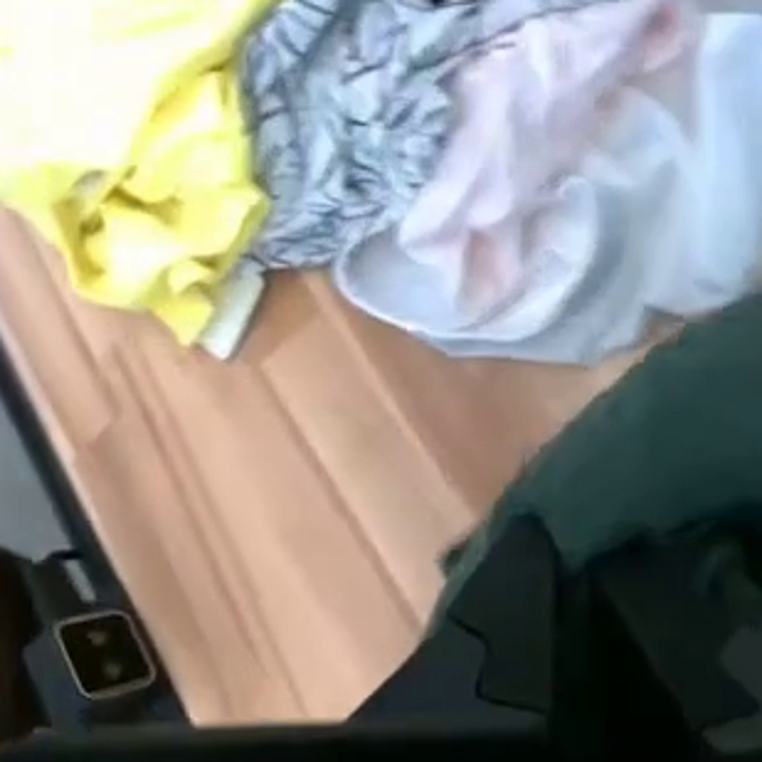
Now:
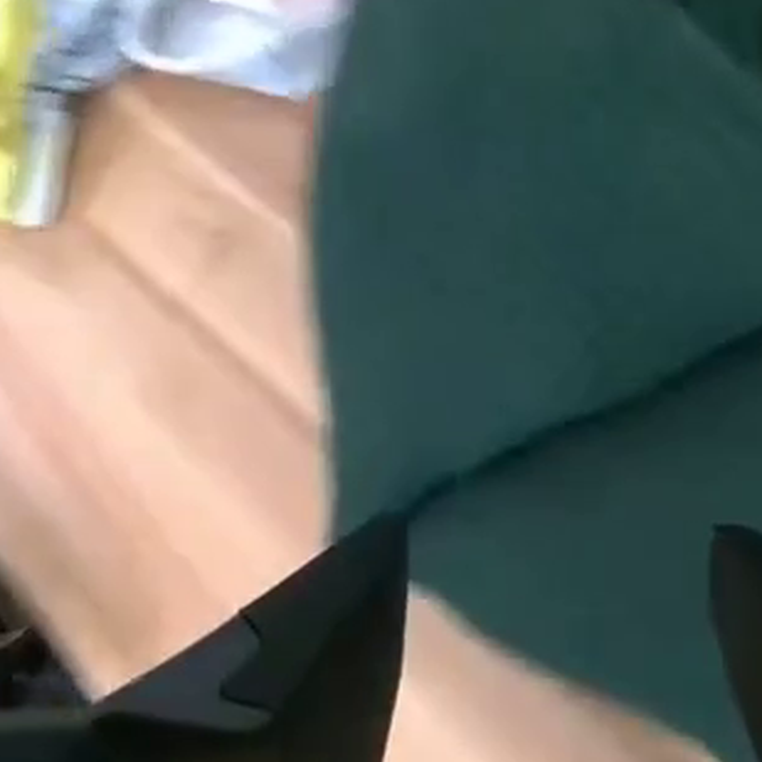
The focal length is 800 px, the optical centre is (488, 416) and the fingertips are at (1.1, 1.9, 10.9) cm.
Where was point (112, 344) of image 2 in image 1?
[261, 475]
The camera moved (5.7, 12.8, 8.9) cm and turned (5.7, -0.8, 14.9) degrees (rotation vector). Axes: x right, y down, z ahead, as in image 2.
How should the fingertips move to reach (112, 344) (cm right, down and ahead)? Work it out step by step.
Match in image 1: (261, 475)
Lens distortion: small
Corrected for the turn = (261, 475) rotated by (-5.7, 0.8, -14.9) degrees = (303, 611)
Parallax in y = 611 - 344 = 267 px
Pixels from centre = 611 - 416 = 195 px
Depth = (focal length × move down - pixels from centre × move ahead) / parallax = (800 × 12.8 - 195 × 8.9) / 267 = (10240 - 1735.5) / 267 = 8504.5 / 267 = 31.9 cm
Right of the camera = (x - centre x) × depth / focal length = (112 - 488) × 31.9 / 800 = -15.0 cm
Down from the camera = (y - centre y) × depth / focal length = (344 - 416) × 31.9 / 800 = -2.9 cm
Offset = (right, down, depth) - fingertips = (-15.0, -2.9, 31.9) - (1.1, 1.9, 10.9) = (-16.1, -4.8, 21.0) cm
Between the fingers? no
